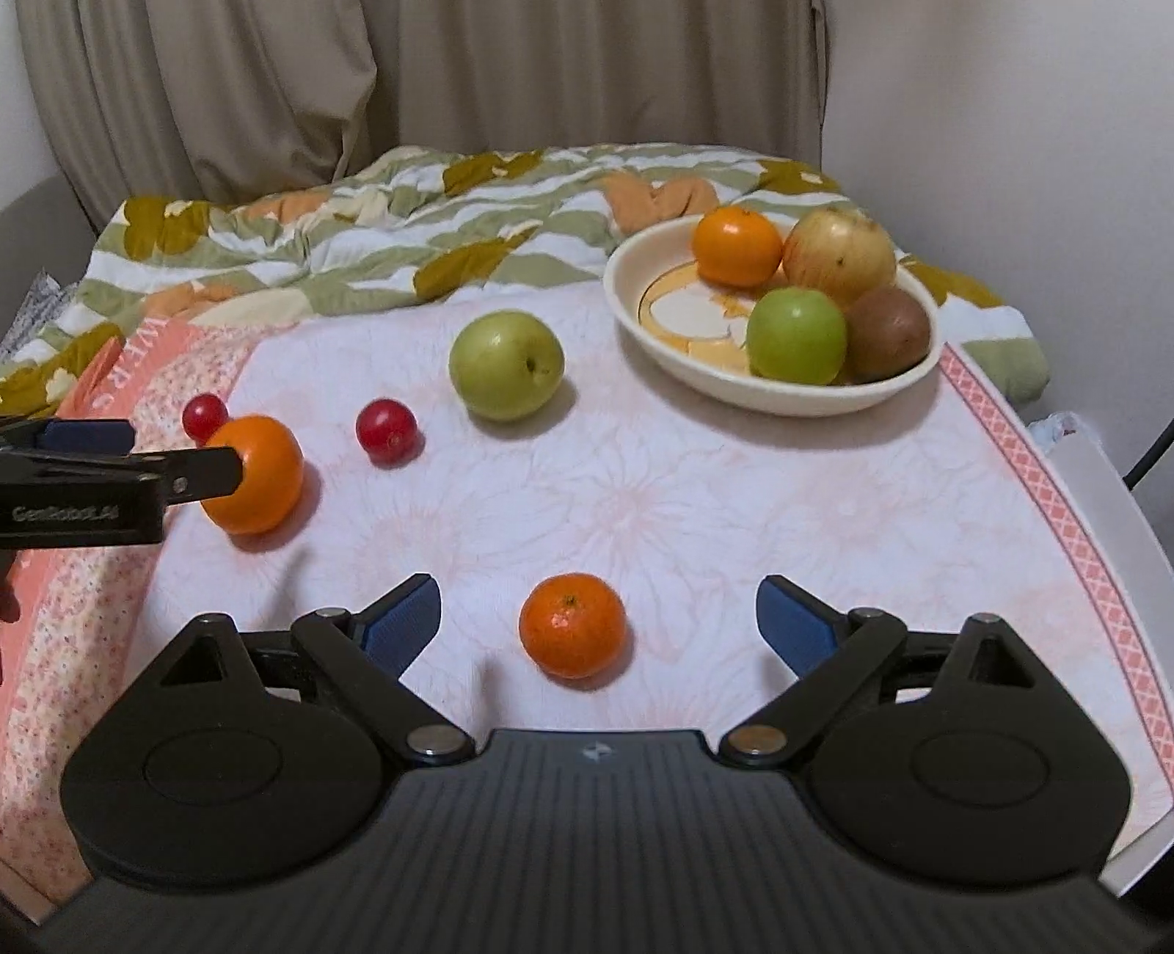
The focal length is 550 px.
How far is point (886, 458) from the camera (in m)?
0.240
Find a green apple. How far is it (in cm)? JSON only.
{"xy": [795, 336], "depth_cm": 24.4}
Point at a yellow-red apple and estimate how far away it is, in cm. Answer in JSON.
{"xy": [839, 252], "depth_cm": 27.5}
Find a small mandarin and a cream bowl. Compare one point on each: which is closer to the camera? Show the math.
Small mandarin: at (573, 626), depth ≈ 16.8 cm
Cream bowl: at (661, 346), depth ≈ 25.0 cm
Depths: 16.8 < 25.0
Answer: small mandarin
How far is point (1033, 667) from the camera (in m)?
0.061
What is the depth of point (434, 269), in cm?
73.4
